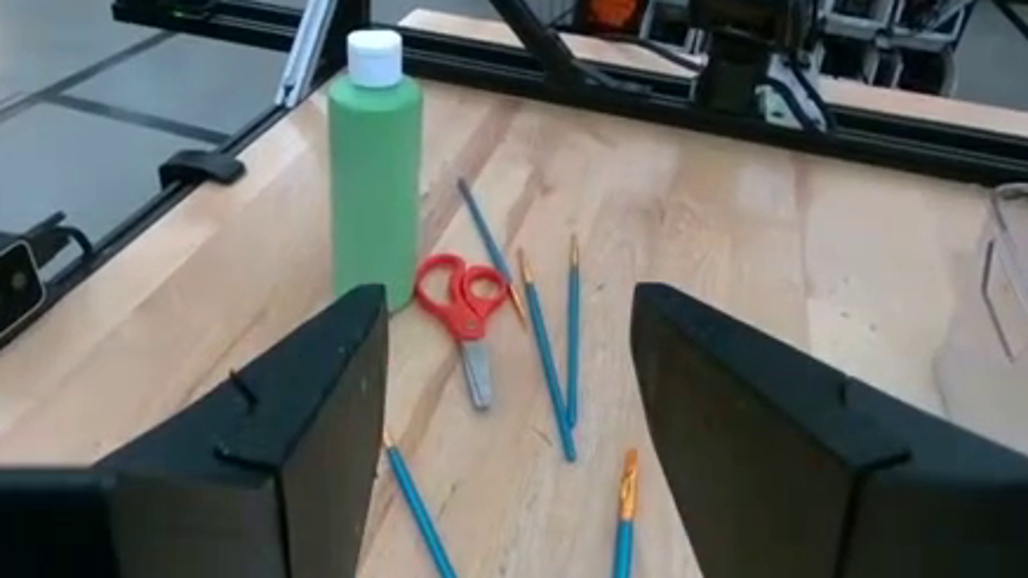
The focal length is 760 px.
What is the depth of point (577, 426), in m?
0.38
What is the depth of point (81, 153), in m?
2.27
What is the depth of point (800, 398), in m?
0.07
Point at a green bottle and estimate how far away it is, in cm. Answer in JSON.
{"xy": [370, 97], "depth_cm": 38.3}
